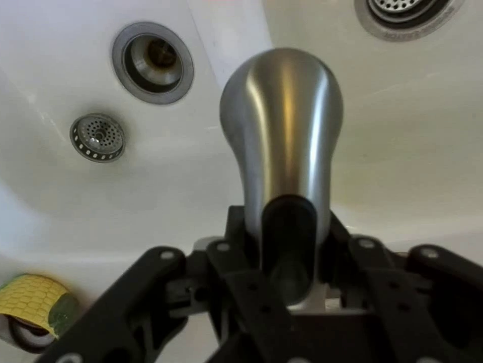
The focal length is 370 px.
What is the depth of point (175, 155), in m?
0.56
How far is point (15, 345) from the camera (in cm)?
51.6
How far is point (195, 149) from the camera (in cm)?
55.1
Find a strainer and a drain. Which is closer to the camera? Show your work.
Strainer: pixel (96, 136), depth ≈ 56.8 cm
Drain: pixel (152, 63), depth ≈ 49.7 cm
Comparison: 49.7 < 56.8
Closer: drain
